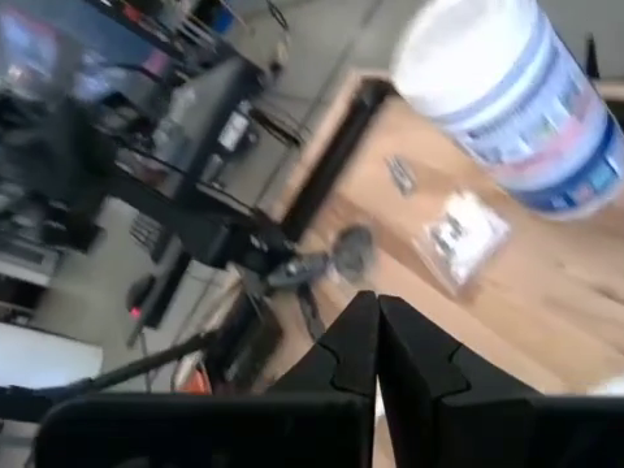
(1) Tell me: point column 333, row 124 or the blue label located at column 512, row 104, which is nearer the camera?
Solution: The blue label located at column 512, row 104 sits closer.
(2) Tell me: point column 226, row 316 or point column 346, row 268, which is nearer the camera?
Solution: Point column 346, row 268 sits closer.
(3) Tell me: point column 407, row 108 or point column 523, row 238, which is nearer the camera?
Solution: Point column 523, row 238 sits closer.
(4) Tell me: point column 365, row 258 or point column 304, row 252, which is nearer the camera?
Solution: Point column 365, row 258 sits closer.
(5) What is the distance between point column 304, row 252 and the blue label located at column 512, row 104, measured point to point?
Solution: 48.6 centimeters
